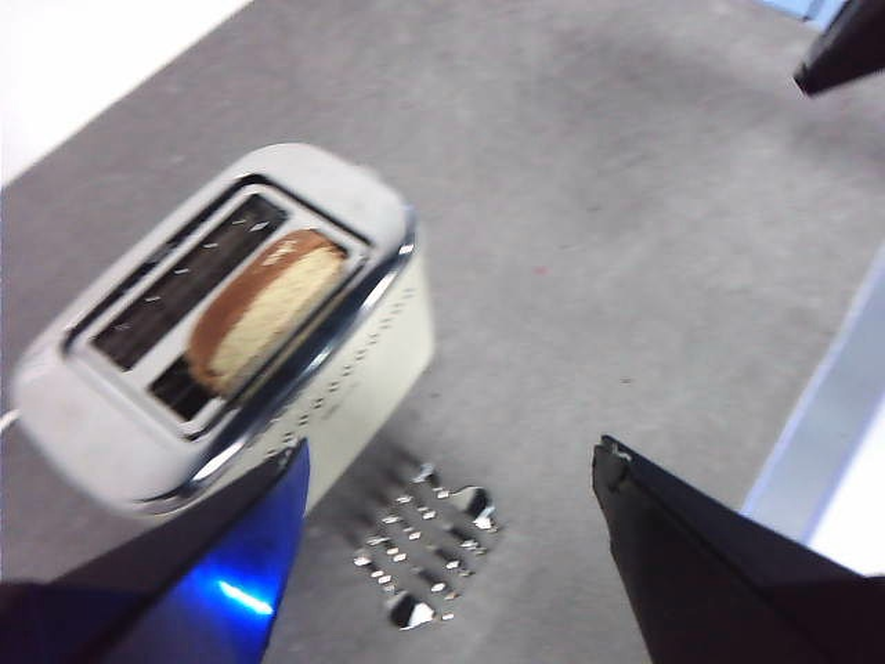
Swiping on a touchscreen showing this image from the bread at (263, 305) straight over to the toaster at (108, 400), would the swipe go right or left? left
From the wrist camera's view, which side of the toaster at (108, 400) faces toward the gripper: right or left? right
